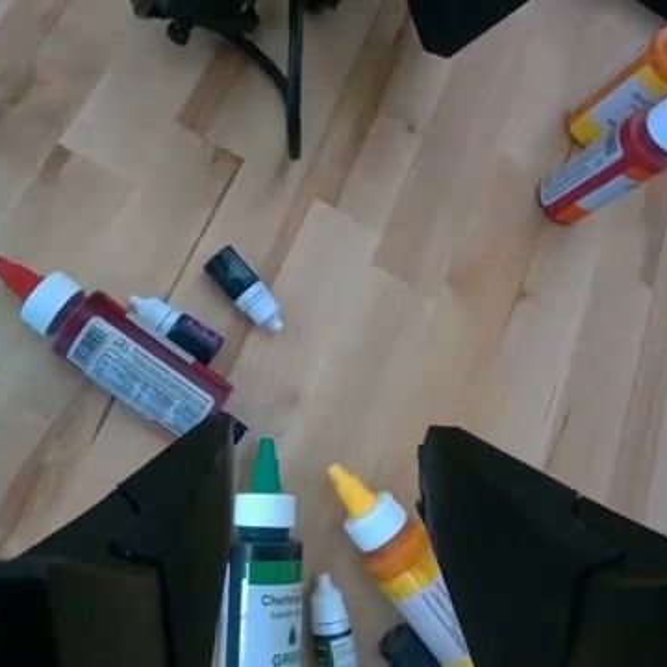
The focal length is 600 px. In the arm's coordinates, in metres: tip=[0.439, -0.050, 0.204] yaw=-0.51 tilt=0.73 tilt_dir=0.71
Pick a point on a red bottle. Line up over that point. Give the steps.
Red bottle: at (152, 377)
Where the gripper would land: (183, 504)
Error right in the image ≈ -0.021 m
Error up in the image ≈ 0.051 m
Image right, in the arm's axes = (cos(yaw), sin(yaw)) = (cos(-0.51), sin(-0.51)) = (0.873, -0.488)
Image up, in the arm's axes = (-sin(yaw), cos(yaw)) = (0.488, 0.873)
Move = error right * image right + error up * image up = -0.021 * (0.873, -0.488) + 0.051 * (0.488, 0.873) = (0.007, 0.055) m
Target = tip + move = (0.439, -0.050) + (0.007, 0.055) = (0.446, 0.005) m
Distance to move = sqrt(0.007^2 + 0.055^2) = 0.055 m
Already lined up (within 0.02 m)? 0.055 >= 0.02, so no
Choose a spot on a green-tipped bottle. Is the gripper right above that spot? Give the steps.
Green-tipped bottle: at (264, 577)
Where the gripper would land: (183, 504)
Error right in the image ≈ 0.030 m
Error up in the image ≈ -0.030 m
Image right, in the arm's axes = (cos(yaw), sin(yaw)) = (cos(-0.51), sin(-0.51)) = (0.873, -0.488)
Image up, in the arm's axes = (-sin(yaw), cos(yaw)) = (0.488, 0.873)
Move = error right * image right + error up * image up = 0.030 * (0.873, -0.488) + (-0.030) * (0.488, 0.873) = (0.012, -0.041) m
Target = tip + move = (0.439, -0.050) + (0.012, -0.041) = (0.451, -0.091) m
Distance to move = sqrt(0.012^2 + (-0.041)^2) = 0.043 m
Lined up (within 0.02 m)? 0.043 >= 0.02, so no
